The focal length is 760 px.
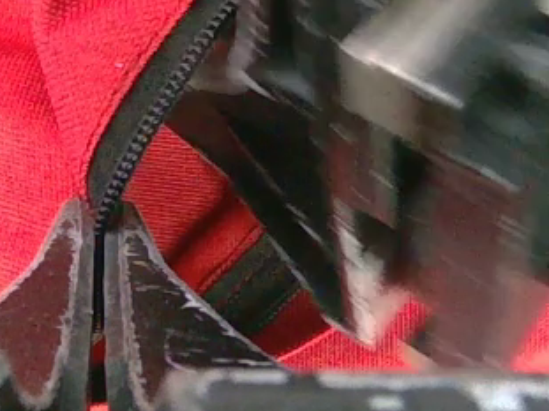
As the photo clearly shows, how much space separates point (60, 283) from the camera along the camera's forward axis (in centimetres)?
9.8

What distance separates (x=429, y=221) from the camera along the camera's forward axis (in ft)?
0.324

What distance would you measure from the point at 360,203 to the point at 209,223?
0.297 ft

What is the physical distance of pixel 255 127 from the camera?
148 millimetres

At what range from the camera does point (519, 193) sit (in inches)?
3.25

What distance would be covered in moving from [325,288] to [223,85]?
4.7cm

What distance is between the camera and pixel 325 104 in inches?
3.78

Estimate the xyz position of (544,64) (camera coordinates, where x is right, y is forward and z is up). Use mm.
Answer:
(25, 78, 14)

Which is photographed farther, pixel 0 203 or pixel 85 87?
pixel 0 203

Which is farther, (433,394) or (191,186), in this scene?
(191,186)

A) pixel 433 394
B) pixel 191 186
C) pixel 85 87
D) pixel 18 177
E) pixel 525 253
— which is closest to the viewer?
pixel 433 394

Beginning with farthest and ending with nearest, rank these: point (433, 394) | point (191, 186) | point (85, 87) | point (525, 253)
point (191, 186)
point (85, 87)
point (525, 253)
point (433, 394)

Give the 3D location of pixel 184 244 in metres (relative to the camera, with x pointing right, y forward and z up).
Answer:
(-0.023, 0.195, -0.010)

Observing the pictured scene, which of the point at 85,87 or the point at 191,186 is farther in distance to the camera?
the point at 191,186

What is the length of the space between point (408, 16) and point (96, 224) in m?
0.066

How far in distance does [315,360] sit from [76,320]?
11.0cm

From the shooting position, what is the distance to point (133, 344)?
81 mm

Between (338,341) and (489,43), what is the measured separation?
121 millimetres

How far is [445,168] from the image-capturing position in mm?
84

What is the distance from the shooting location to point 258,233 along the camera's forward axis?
0.194 metres

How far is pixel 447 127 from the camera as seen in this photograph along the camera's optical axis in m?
0.079

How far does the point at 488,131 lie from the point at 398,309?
7.8 centimetres

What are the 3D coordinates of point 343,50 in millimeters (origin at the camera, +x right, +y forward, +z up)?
(7, 82, 16)
